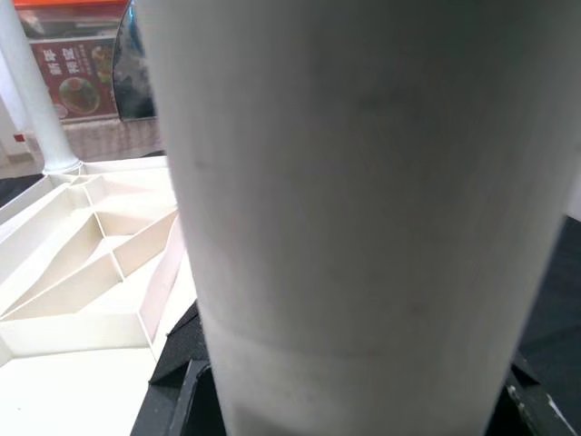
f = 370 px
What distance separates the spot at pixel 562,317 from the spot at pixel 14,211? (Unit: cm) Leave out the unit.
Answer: 47.7
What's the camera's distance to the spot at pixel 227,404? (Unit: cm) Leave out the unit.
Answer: 6.4
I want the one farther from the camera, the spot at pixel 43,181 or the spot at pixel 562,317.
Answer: spot at pixel 43,181
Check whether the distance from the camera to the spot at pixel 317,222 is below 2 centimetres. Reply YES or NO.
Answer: NO
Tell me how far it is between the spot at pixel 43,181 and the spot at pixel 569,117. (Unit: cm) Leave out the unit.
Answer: 50.3
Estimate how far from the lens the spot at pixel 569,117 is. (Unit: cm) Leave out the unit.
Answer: 4.4
